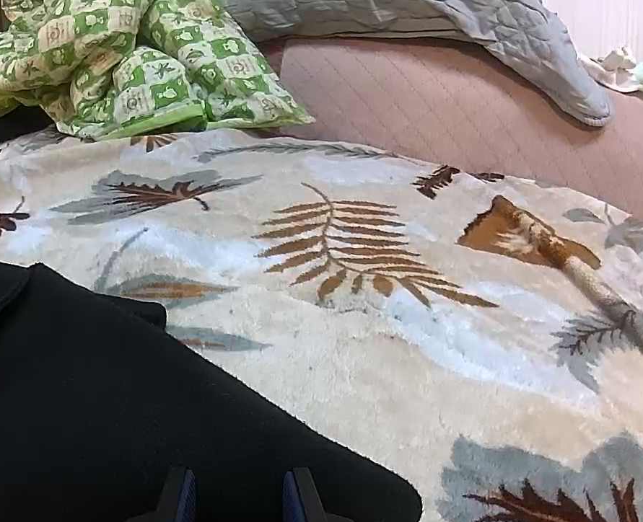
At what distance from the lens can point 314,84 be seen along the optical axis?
1.982ft

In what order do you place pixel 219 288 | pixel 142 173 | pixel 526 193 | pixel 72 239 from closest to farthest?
pixel 219 288 < pixel 72 239 < pixel 142 173 < pixel 526 193

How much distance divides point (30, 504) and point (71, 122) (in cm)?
64.2

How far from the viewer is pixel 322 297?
234mm

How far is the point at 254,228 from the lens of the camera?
0.30 m

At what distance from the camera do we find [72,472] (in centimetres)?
10.0

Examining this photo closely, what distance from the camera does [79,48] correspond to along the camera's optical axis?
48.2 cm

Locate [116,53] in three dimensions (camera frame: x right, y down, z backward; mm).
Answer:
(-256, -303, -521)

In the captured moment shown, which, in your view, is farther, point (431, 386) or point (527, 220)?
point (527, 220)

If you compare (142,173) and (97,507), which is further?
(142,173)

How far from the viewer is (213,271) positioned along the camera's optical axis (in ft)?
0.81

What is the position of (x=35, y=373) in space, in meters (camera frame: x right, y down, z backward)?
(-0.097, 0.035, -0.125)

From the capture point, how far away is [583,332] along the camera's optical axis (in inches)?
9.47

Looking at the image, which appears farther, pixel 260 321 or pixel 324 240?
pixel 324 240

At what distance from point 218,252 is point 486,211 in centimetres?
24.3

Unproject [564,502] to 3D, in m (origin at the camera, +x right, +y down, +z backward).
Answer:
(0.097, 0.081, -0.132)

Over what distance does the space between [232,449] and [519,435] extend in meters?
0.12

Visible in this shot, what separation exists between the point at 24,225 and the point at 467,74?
0.53 meters

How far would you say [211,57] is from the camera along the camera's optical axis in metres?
0.53

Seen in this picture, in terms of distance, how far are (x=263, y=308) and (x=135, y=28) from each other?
0.50m

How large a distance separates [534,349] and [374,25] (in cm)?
48.6

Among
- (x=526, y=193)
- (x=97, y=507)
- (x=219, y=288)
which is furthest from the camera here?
(x=526, y=193)

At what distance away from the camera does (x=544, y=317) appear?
24.8cm
